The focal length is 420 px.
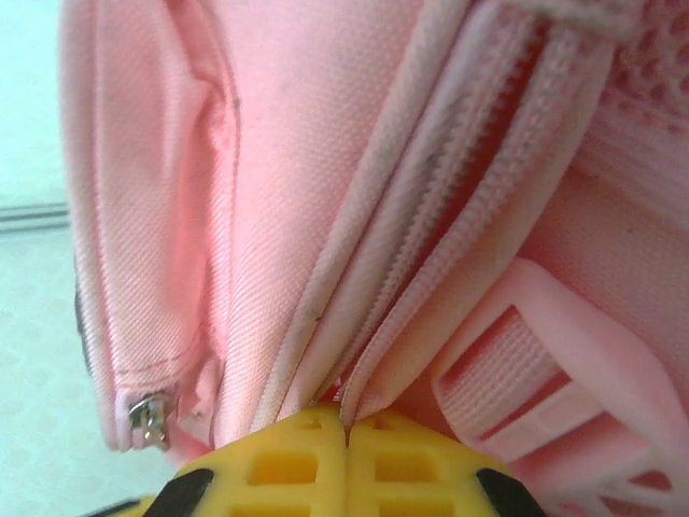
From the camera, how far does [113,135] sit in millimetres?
92

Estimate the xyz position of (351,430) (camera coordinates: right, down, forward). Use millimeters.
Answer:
(1, 32, 77)

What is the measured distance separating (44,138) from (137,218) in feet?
1.773

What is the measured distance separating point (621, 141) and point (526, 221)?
20mm

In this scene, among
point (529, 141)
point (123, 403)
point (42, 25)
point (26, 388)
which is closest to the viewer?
point (529, 141)

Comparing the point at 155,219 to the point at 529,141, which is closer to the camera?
the point at 529,141

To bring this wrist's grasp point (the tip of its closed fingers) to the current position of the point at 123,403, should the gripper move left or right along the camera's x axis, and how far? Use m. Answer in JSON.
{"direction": "left", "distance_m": 0.060}

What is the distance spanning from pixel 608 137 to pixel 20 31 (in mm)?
494

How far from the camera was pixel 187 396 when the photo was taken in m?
0.116

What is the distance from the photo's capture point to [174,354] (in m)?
0.110

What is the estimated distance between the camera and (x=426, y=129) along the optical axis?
0.204 feet

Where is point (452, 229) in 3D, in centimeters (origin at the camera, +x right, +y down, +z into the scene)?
(1.7, -0.5, 6.8)

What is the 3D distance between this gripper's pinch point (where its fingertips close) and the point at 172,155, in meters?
0.072

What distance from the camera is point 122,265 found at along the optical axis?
10.0 centimetres

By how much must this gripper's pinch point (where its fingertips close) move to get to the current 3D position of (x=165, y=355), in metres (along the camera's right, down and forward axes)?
(-0.048, -0.010, 0.016)

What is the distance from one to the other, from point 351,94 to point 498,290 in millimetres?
42

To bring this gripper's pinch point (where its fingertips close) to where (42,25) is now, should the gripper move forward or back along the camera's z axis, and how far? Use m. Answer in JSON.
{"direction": "forward", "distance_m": 0.284}

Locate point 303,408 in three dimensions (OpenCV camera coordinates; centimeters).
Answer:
(-0.9, 3.1, 8.6)

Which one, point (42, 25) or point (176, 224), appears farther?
point (42, 25)

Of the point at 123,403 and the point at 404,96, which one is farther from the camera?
the point at 123,403

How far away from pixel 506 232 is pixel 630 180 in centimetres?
2.3

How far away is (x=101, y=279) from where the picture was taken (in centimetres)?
10.1

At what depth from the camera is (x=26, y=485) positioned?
22.26 inches

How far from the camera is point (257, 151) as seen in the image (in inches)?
3.16

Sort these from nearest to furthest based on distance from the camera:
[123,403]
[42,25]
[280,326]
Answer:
[280,326]
[123,403]
[42,25]

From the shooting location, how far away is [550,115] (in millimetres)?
59

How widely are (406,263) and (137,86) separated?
70 mm
